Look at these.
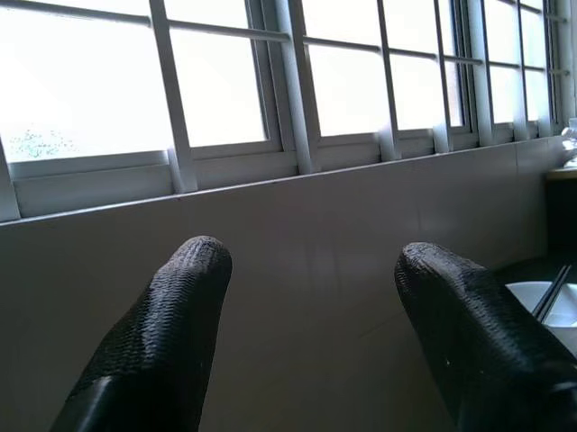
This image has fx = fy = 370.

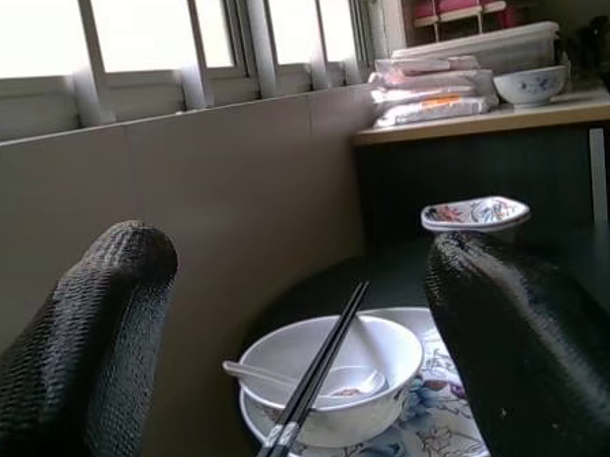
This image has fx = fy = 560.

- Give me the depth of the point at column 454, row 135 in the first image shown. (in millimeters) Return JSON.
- {"result_mm": 803}
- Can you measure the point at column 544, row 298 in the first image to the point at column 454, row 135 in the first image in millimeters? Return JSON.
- {"result_mm": 469}
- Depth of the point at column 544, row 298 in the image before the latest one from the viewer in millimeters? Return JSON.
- {"result_mm": 426}
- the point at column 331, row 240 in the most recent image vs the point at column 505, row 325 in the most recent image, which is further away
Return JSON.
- {"result": "point at column 331, row 240 in the most recent image"}
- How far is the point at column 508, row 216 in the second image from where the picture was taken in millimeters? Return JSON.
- {"result_mm": 742}
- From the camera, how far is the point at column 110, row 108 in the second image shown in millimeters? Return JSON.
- {"result_mm": 530}
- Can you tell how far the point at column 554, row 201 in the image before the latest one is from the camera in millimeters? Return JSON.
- {"result_mm": 866}
